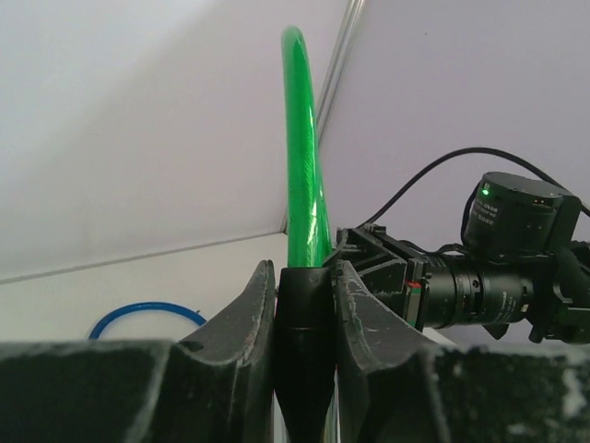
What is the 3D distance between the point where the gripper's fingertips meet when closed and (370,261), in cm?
12.4

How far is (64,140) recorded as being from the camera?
0.60m

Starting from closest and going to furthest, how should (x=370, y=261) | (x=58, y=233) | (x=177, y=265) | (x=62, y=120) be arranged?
(x=370, y=261) < (x=62, y=120) < (x=58, y=233) < (x=177, y=265)

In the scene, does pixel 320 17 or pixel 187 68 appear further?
pixel 320 17

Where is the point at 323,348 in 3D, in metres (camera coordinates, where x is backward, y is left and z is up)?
(-0.115, -0.008, -0.037)

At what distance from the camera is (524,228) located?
26.3cm

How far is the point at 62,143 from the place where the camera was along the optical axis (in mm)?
599

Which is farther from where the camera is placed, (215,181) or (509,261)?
(215,181)

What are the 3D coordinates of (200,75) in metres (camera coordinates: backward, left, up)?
(-0.711, 0.167, 0.260)

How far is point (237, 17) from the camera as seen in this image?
71.2cm

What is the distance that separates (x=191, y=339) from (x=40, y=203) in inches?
25.50

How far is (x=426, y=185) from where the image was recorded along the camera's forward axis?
0.85 metres

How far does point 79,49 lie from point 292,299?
0.59 meters

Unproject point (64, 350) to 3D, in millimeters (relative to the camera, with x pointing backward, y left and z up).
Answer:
(-36, 20, -11)

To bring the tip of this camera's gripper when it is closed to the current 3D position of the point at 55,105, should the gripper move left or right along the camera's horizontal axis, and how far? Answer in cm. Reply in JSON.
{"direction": "left", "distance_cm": 34.2}

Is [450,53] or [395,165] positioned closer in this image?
[450,53]

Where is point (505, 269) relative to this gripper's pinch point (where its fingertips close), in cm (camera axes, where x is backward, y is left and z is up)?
(-13.7, -15.2, -1.8)

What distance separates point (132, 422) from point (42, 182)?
67.8 cm

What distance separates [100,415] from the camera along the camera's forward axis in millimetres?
32

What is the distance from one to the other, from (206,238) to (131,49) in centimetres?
42.0

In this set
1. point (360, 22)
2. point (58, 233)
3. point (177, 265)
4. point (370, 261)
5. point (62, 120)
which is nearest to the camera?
point (370, 261)

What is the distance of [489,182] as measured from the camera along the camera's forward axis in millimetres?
273

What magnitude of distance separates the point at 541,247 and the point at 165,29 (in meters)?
0.61

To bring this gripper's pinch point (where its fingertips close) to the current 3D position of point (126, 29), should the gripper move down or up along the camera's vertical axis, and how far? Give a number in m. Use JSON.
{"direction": "up", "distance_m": 0.300}

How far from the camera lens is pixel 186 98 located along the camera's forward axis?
71.2 cm

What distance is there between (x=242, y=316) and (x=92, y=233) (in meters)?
0.69

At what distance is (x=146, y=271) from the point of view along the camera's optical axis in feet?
2.40
